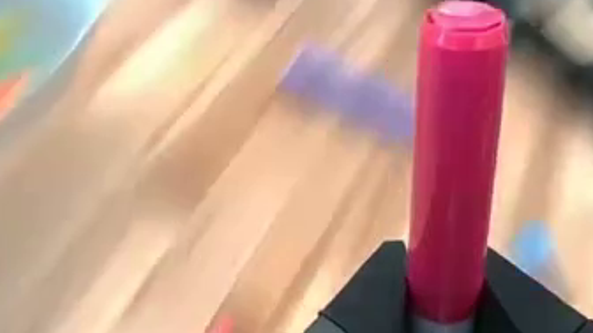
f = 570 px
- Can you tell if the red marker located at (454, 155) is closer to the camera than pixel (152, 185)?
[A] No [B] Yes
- [B]
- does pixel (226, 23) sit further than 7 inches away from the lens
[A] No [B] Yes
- [B]
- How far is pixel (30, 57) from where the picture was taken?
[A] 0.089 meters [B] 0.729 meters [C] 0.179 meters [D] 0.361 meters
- [D]
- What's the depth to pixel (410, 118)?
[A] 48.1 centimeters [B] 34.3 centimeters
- [A]
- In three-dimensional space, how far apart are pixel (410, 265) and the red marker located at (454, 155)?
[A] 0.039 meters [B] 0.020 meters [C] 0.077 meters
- [B]
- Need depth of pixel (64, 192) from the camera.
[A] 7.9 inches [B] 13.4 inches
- [B]
